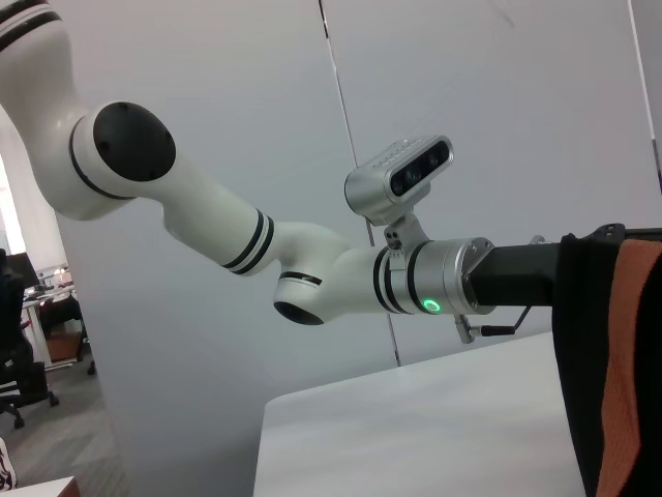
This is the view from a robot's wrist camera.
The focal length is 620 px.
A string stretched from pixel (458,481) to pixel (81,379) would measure 4099 mm.
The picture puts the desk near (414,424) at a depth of 635 mm.
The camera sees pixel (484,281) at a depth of 443 mm.
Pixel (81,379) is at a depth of 4135 mm.
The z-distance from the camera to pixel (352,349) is 858 mm.
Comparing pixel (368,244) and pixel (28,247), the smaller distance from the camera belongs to pixel (368,244).
